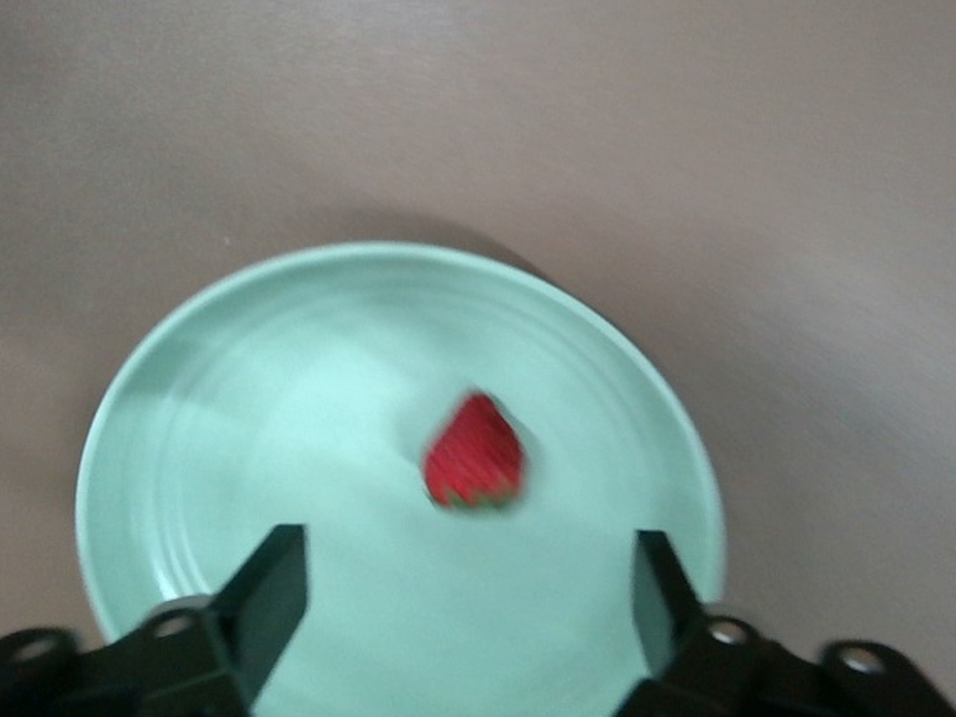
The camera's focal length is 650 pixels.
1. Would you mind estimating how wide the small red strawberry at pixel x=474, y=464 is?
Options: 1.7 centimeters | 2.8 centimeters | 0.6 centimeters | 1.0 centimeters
2.8 centimeters
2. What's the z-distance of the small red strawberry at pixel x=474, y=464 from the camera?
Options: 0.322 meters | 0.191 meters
0.191 meters
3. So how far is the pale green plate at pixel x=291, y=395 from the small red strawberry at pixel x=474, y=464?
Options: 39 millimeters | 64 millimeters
64 millimeters
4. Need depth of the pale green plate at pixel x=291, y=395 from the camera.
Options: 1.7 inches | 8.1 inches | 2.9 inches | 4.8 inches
8.1 inches
